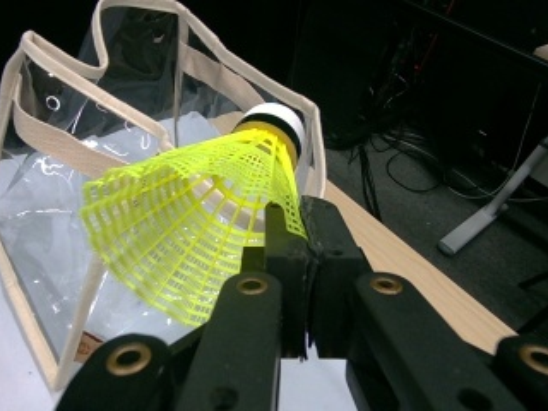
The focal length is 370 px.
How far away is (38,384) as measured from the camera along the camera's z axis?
0.938 ft

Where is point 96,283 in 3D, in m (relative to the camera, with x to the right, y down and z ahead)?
(-0.123, 0.054, 0.254)

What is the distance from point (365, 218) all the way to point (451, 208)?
1256mm

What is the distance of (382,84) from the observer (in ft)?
5.73

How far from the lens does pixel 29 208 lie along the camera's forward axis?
387mm

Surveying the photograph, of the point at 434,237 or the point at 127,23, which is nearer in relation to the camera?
the point at 127,23

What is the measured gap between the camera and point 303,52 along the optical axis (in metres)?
1.64

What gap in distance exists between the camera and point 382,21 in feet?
4.55

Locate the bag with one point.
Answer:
[76,172]

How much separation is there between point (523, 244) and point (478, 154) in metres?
0.56

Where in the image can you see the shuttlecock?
[187,232]

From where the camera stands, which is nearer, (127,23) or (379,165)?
(127,23)

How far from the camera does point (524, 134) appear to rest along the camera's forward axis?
1.55 m

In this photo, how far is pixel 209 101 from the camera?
39.2cm

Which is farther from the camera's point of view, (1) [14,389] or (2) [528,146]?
(2) [528,146]

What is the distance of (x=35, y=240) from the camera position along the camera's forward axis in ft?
1.22

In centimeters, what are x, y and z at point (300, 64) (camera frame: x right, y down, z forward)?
(11.9, -63.8, 168.1)

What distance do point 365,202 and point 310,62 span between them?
0.67 metres

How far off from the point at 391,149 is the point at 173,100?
1.60 metres
